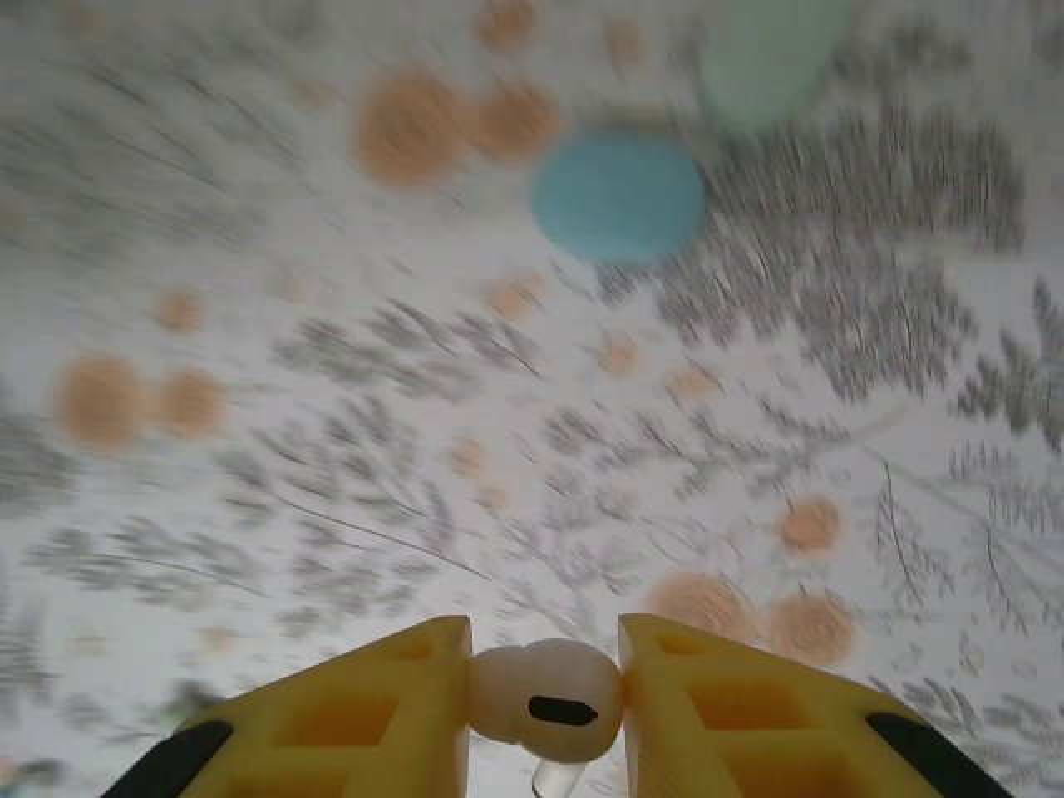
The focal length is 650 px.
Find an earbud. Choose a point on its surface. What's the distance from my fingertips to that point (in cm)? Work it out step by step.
Where the fingertips would meet: at (545, 645), depth: about 9.3 cm
Earbud: at (549, 697), depth: about 7.7 cm
Ahead = object depth - fingertip depth = 7.7 - 9.3 = -1.6 cm
Right of the fingertips: about 0.0 cm
Down from the fingertips: about 0.0 cm
Total distance = sqrt(ahead^2 + right^2 + down^2) = sqrt((-1.6)^2 + 0.0^2 + 0.0^2) = 1.6 cm
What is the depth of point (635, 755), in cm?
7.8
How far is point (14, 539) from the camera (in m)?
0.278
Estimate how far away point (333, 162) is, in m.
0.257
